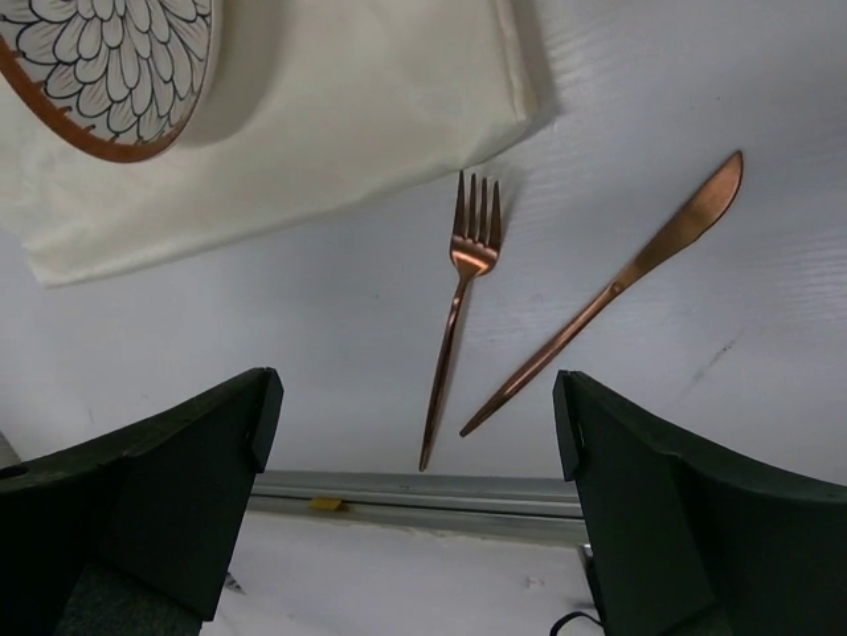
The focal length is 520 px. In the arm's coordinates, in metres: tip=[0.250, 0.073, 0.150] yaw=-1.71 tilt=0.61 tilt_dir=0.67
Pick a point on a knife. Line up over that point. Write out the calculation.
Knife: pixel (712, 199)
Going straight down, the gripper lands at: (548, 245)
Error right in the image ≈ 0.066 m
Error up in the image ≈ 0.031 m
Image right, in the arm's axes = (cos(yaw), sin(yaw)) = (cos(-1.71), sin(-1.71)) = (-0.139, -0.990)
Image up, in the arm's axes = (-sin(yaw), cos(yaw)) = (0.990, -0.139)
Move = error right × image right + error up × image up = 0.066 × (-0.139, -0.990) + 0.031 × (0.990, -0.139) = (0.022, -0.070) m
Target = tip + move = (0.250, 0.073) + (0.022, -0.070) = (0.272, 0.003) m
Length of the move = √(0.022² + (-0.070)²) = 0.073 m
Lined up already (within 0.02 m)? 0.073 ≥ 0.02, so no
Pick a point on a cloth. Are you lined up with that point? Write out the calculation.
Cloth: pixel (342, 102)
Going straight down, the gripper lands at: (548, 245)
Error right in the image ≈ -0.110 m
Error up in the image ≈ 0.062 m
Image right, in the arm's axes = (cos(yaw), sin(yaw)) = (cos(-1.71), sin(-1.71)) = (-0.139, -0.990)
Image up, in the arm's axes = (-sin(yaw), cos(yaw)) = (0.990, -0.139)
Move = error right × image right + error up × image up = -0.110 × (-0.139, -0.990) + 0.062 × (0.990, -0.139) = (0.077, 0.100) m
Target = tip + move = (0.250, 0.073) + (0.077, 0.100) = (0.327, 0.173) m
Length of the move = √(0.077² + 0.100²) = 0.126 m
Lined up (within 0.02 m)? 0.126 ≥ 0.02, so no
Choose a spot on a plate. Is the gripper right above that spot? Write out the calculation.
Plate: pixel (113, 72)
Going straight down, the gripper lands at: (548, 245)
Error right in the image ≈ -0.275 m
Error up in the image ≈ 0.076 m
Image right, in the arm's axes = (cos(yaw), sin(yaw)) = (cos(-1.71), sin(-1.71)) = (-0.139, -0.990)
Image up, in the arm's axes = (-sin(yaw), cos(yaw)) = (0.990, -0.139)
Move = error right × image right + error up × image up = -0.275 × (-0.139, -0.990) + 0.076 × (0.990, -0.139) = (0.113, 0.262) m
Target = tip + move = (0.250, 0.073) + (0.113, 0.262) = (0.363, 0.335) m
Length of the move = √(0.113² + 0.262²) = 0.285 m
Lined up (within 0.02 m)? 0.285 ≥ 0.02, so no
